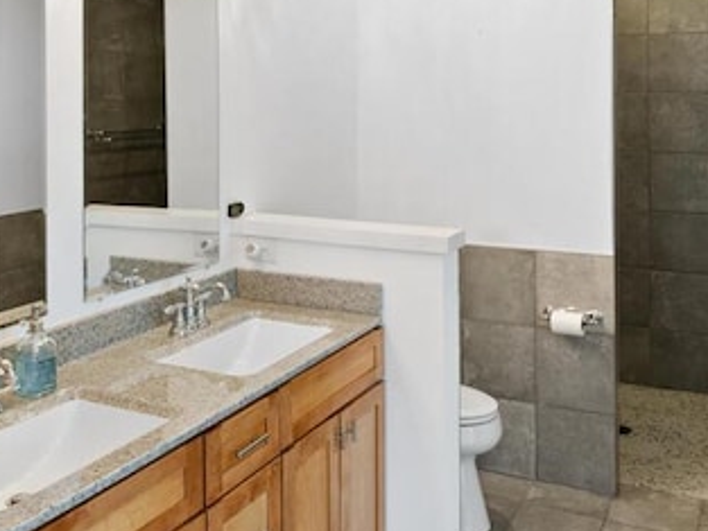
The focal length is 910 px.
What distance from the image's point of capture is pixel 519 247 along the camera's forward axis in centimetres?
353

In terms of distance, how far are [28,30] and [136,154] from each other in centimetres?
53

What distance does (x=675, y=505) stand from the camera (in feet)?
11.2

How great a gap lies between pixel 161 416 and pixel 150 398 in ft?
0.36

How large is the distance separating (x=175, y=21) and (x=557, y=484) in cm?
224

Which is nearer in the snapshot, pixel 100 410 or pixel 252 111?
pixel 100 410

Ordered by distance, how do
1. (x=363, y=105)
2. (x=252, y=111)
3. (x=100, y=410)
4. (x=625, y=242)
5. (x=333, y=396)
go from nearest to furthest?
1. (x=100, y=410)
2. (x=333, y=396)
3. (x=252, y=111)
4. (x=363, y=105)
5. (x=625, y=242)

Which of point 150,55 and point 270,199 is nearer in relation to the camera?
point 150,55

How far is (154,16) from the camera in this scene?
8.37 feet

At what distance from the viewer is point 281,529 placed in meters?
2.12

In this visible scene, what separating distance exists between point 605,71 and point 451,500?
1.66 m

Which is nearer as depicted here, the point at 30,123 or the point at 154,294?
the point at 30,123

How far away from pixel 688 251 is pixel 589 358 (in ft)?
4.75

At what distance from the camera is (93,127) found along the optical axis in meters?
2.38

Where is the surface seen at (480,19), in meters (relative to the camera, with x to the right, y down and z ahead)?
(0.49, -0.96, 3.49)

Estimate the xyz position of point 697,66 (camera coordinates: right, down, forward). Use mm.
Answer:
(1672, -972, 4416)

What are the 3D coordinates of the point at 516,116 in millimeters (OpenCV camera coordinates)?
(625, -576, 3479)

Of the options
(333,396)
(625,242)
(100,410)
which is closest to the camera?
(100,410)

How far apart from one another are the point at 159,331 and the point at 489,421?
3.88 feet

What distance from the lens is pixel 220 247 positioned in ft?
9.46

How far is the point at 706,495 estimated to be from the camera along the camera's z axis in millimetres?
3476

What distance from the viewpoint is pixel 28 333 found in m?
2.07

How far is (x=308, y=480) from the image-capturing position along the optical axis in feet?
7.32
